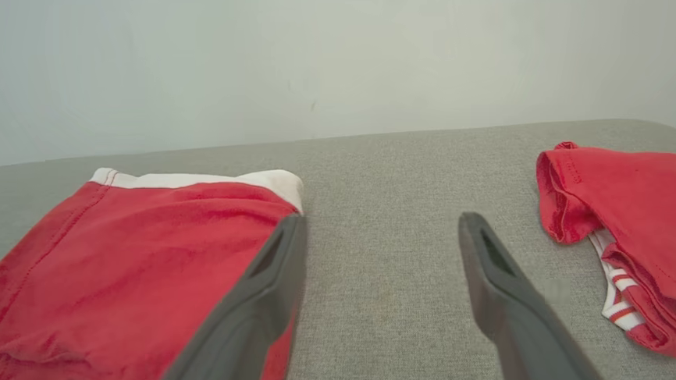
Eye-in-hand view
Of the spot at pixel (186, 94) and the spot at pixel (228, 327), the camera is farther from the spot at pixel (186, 94).
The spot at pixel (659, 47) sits 0.525 meters from the camera.
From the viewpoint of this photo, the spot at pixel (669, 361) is 0.167 meters away.
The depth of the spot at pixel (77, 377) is 0.195 meters.
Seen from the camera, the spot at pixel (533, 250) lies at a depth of 0.245 meters.
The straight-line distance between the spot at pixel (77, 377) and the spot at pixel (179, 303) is 0.055 meters.
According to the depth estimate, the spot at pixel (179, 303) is 0.217 meters from the camera.
